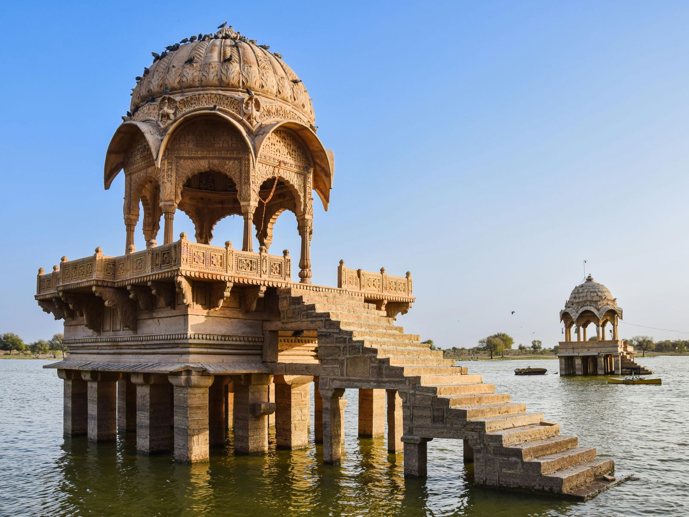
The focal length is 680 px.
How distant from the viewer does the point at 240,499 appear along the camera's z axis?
499 inches

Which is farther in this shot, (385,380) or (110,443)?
(110,443)

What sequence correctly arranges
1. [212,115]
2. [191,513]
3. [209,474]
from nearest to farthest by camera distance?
[191,513] < [209,474] < [212,115]

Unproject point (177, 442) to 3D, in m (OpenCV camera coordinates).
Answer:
(-3.76, 4.14, 15.50)

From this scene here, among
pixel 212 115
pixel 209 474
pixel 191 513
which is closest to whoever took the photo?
pixel 191 513

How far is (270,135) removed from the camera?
18.5 m

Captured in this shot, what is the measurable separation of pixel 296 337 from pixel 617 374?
153ft

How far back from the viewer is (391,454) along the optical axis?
16776 millimetres

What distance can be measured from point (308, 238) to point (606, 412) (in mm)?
17007

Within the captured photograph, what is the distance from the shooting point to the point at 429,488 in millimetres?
12773

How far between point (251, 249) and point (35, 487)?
7172 millimetres

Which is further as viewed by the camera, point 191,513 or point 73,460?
point 73,460

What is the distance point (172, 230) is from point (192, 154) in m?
2.10

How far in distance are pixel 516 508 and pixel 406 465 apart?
2.93 meters

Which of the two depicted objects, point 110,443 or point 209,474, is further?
point 110,443

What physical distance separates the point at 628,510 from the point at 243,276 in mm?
9121

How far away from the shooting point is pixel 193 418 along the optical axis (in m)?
15.3

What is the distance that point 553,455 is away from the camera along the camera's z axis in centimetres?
1217

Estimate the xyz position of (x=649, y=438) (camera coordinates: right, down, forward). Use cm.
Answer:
(938, 554, 2088)

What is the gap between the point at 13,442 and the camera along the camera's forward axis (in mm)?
21529

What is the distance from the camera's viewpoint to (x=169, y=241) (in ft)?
57.5

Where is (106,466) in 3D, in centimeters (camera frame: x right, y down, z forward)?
(-545, 476, 1579)

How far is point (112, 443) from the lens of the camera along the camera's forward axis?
18864mm
